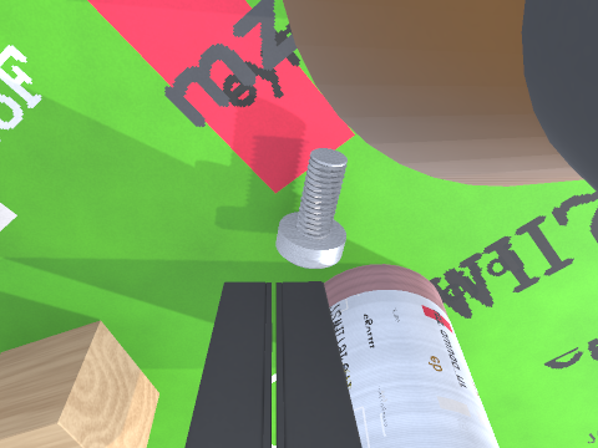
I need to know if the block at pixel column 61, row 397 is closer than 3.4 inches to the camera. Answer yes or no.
No
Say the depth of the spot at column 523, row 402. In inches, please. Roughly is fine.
Estimated at 10 inches.
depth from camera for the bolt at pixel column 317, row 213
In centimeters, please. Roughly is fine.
That's 16 centimeters.
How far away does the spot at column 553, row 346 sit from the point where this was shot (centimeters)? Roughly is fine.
It's roughly 22 centimeters from the lens.
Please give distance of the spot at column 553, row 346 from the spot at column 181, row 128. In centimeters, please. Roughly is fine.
Looks like 18 centimeters.
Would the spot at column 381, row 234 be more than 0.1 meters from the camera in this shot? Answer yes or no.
Yes
